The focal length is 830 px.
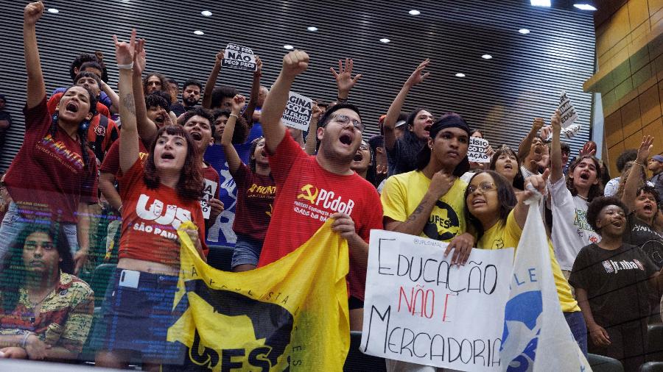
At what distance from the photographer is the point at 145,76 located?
14.5 ft

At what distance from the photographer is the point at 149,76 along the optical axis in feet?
14.6

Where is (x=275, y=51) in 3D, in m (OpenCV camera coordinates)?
(-0.31, -0.75, 4.61)

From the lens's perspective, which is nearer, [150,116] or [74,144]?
[74,144]

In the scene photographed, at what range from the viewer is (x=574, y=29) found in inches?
189

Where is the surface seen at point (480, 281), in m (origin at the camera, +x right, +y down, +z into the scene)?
(0.62, 0.40, 3.46)

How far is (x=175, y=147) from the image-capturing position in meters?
3.62

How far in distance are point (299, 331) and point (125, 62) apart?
57.2 inches

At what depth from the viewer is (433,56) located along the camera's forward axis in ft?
15.4

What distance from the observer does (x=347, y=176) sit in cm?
365

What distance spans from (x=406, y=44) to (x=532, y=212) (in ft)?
5.30

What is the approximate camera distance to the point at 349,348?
3373 millimetres

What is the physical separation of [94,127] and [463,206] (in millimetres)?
1761

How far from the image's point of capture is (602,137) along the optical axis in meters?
5.16

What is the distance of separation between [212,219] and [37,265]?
1.13 m

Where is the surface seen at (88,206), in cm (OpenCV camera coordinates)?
(-100, 9, 341)

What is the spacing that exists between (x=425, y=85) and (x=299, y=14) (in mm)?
815

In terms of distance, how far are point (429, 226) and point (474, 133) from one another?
1239mm

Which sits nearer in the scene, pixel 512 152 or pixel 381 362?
pixel 381 362

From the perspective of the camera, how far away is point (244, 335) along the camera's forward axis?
327cm

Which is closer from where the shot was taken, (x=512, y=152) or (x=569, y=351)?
(x=569, y=351)
